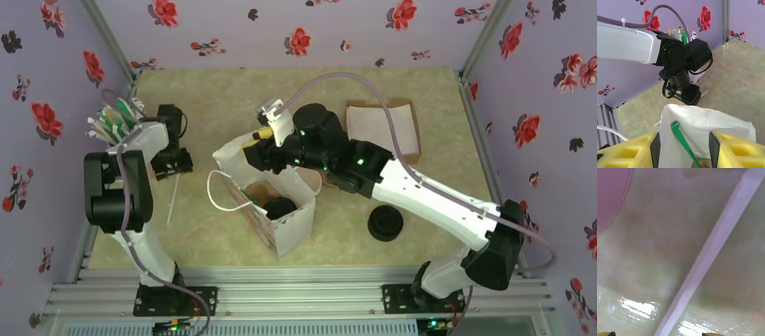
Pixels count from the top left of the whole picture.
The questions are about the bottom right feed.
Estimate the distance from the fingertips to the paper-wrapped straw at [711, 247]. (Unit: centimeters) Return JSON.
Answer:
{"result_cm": 4.7}
